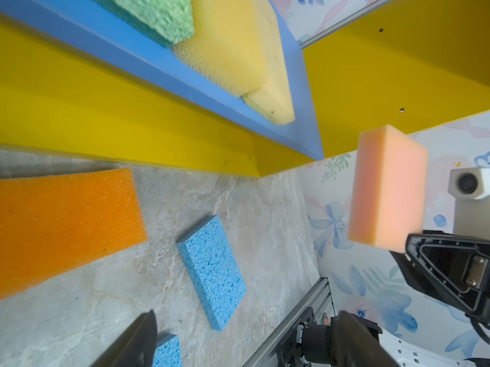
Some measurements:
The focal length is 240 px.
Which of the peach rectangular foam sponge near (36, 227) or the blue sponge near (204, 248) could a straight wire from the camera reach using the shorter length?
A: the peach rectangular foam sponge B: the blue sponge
A
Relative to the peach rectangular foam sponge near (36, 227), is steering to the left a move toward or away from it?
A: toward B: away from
A
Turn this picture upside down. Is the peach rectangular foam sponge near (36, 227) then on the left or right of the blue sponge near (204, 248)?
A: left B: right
B
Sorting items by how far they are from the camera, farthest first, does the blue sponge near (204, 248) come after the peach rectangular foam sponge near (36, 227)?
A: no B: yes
A
